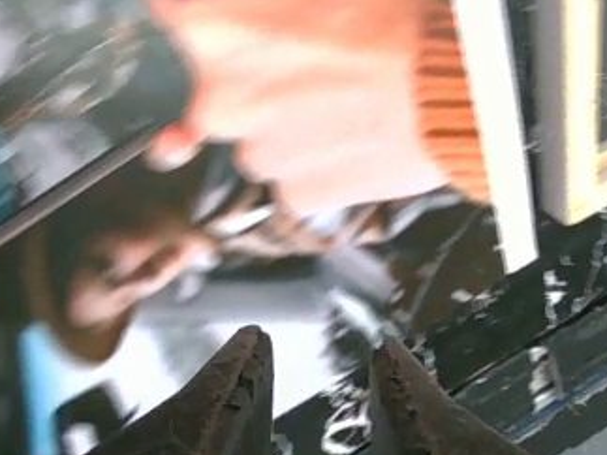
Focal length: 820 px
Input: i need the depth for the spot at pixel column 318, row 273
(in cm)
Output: ~34.2 centimeters
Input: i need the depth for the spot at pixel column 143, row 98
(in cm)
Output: ~26.8 centimeters
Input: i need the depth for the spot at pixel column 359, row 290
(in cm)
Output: ~35.7 centimeters
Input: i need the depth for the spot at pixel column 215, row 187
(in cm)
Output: ~29.7 centimeters
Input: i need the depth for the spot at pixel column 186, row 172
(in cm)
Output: ~29.0 centimeters
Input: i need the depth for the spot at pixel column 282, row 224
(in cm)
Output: ~32.0 centimeters
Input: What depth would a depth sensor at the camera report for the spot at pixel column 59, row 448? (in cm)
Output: ~32.7 centimeters
